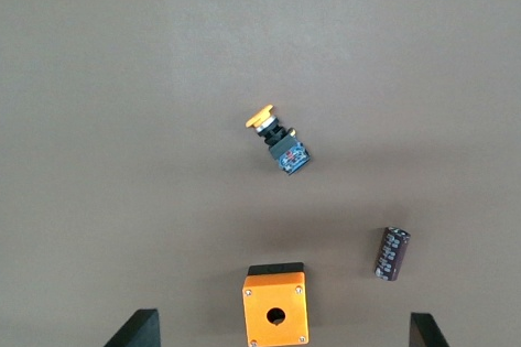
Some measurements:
Query: I'm curious how wide the cube is. Measure in centimeters. Digits only.
Result: 7.4
Query: Estimate, in the real 3D scene, the distance from the cube at (275,306) to the cylinder at (391,252). Measure in centimeters. Digits only.
Result: 15.4
Query: Depth estimate for the button, please. Measure in centimeters. Digits only.
Result: 49.3
